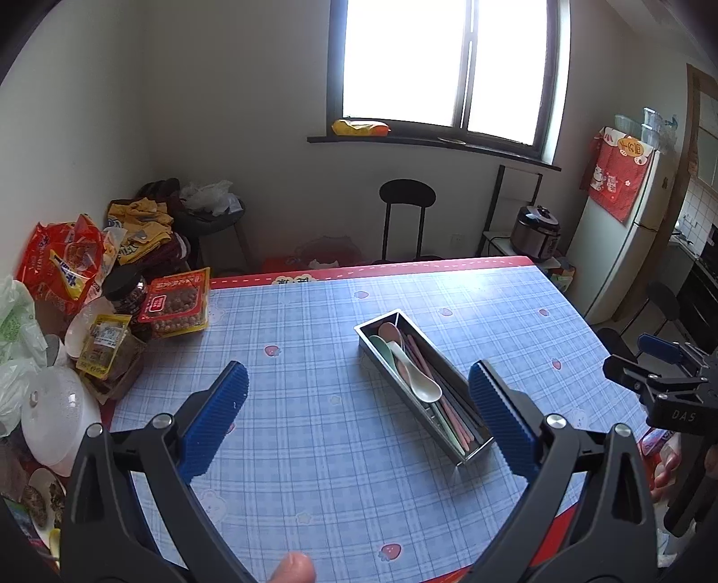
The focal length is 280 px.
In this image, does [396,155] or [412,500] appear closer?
[412,500]

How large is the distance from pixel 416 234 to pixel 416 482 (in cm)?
131.9

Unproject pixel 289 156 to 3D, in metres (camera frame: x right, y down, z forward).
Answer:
(-0.305, -0.580, 1.096)

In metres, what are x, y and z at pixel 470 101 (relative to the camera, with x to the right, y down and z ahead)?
(0.602, -1.008, 1.150)

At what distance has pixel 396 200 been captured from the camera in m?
1.169

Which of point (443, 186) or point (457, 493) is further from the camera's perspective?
point (443, 186)

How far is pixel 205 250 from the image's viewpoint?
48.28 inches

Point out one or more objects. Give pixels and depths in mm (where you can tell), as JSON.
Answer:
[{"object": "white spoon", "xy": [421, 385], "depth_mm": 396}, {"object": "white lidded bowl", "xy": [58, 417]}, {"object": "black chair", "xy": [406, 197], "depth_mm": 1156}, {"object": "dark jar", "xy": [128, 291], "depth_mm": 381}, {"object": "green spoon", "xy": [381, 348], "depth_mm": 458}, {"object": "steel utensil tray", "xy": [395, 385], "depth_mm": 412}]

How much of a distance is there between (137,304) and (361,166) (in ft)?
3.543

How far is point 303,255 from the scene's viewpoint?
1.335m

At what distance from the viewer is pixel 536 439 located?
2.39 inches

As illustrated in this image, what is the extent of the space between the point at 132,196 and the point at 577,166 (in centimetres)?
256.2

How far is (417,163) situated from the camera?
4.032 feet

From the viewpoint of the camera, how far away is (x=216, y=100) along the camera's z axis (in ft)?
2.803

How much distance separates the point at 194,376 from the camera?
1.326 ft

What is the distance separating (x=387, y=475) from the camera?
0.310 metres

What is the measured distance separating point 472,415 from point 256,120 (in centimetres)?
124.9

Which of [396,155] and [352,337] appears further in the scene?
[396,155]
